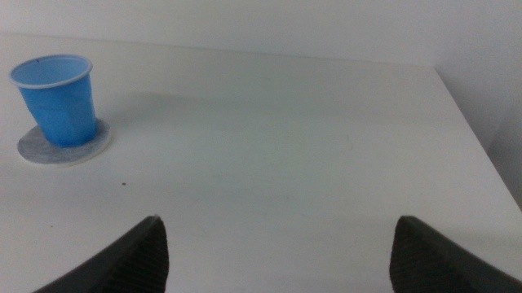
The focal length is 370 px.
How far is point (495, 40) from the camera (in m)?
0.564
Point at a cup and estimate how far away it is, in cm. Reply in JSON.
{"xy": [57, 99], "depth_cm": 33.9}
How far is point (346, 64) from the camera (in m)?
0.599
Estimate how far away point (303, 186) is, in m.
0.350
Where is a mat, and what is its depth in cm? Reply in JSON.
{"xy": [62, 155], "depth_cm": 36.9}
